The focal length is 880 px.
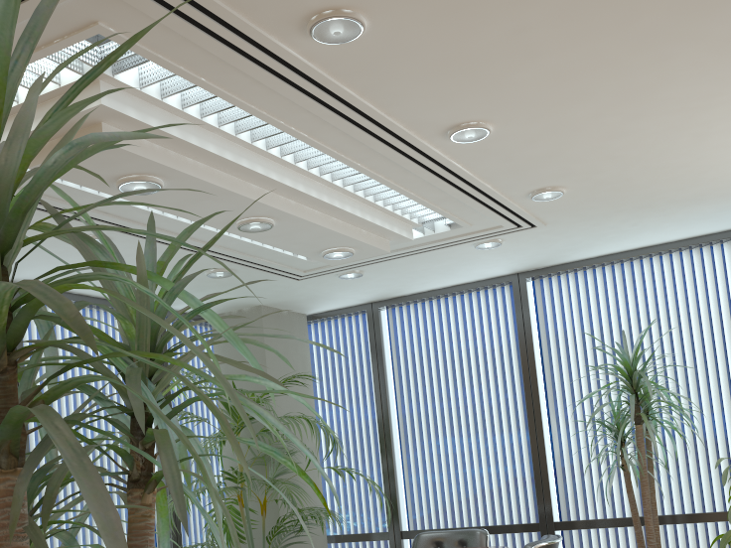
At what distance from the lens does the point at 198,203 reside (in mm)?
4690

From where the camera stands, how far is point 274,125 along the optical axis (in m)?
4.26

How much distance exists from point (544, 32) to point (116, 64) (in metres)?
1.72

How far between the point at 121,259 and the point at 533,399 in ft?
22.1

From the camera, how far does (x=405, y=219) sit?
6.03m

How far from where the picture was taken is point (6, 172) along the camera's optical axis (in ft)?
3.41

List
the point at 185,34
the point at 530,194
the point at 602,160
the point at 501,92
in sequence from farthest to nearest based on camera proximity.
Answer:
the point at 530,194 → the point at 602,160 → the point at 501,92 → the point at 185,34

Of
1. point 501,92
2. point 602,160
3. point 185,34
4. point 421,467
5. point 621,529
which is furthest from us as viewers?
point 421,467

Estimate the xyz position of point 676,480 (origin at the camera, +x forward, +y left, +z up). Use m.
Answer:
(7.16, -2.61, -1.72)

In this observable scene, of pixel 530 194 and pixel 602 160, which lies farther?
pixel 530 194

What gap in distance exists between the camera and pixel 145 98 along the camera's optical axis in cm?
388

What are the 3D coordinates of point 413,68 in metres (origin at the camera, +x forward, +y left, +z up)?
(3.85, -0.20, 0.86)

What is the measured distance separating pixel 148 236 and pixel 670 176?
16.4 ft

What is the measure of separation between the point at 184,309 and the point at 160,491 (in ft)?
0.96

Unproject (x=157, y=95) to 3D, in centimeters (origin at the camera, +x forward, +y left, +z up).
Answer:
(389, 89, 75)

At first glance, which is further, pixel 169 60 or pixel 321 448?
pixel 321 448

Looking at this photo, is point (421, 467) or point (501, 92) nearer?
point (501, 92)

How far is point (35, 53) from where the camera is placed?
134 inches

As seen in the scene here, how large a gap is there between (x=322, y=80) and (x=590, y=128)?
1621 mm

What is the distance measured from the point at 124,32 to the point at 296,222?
201 centimetres

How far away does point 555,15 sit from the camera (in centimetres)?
354

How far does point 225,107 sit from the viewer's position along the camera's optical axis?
4.08 meters

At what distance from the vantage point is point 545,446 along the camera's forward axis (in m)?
7.67
